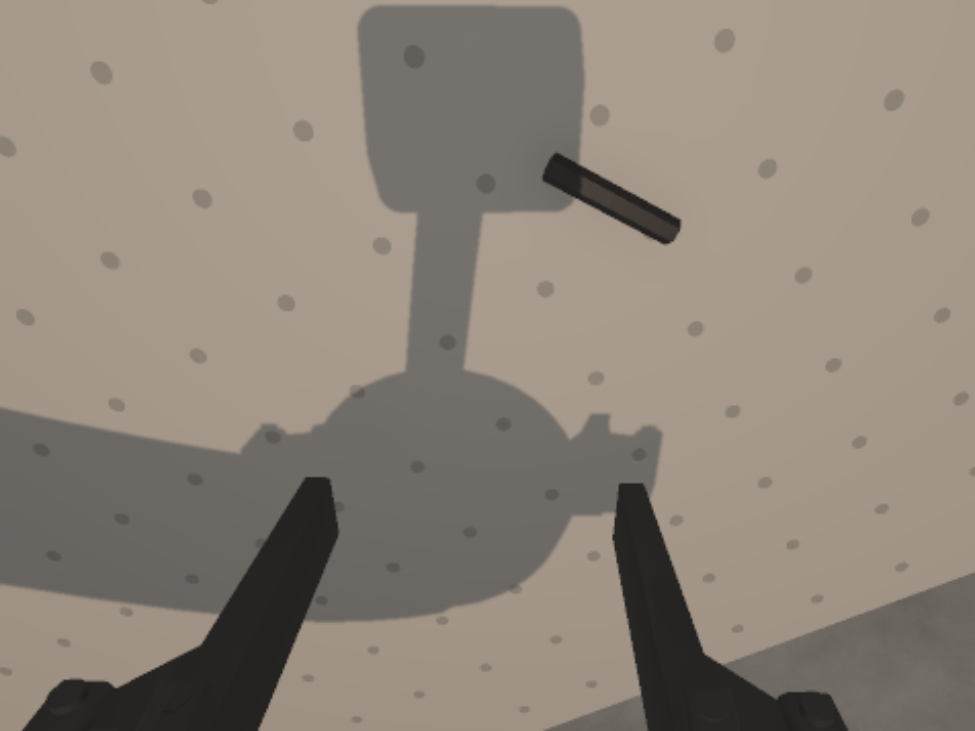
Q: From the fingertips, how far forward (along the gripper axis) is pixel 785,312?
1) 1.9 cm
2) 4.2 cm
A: 2
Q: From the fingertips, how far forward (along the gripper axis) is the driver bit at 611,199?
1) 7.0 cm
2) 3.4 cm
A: 2
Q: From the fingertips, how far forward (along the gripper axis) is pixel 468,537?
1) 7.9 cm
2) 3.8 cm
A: 2
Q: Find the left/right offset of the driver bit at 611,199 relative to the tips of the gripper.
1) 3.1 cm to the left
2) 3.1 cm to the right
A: 2
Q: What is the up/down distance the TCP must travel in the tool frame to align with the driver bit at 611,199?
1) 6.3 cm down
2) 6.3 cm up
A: 2
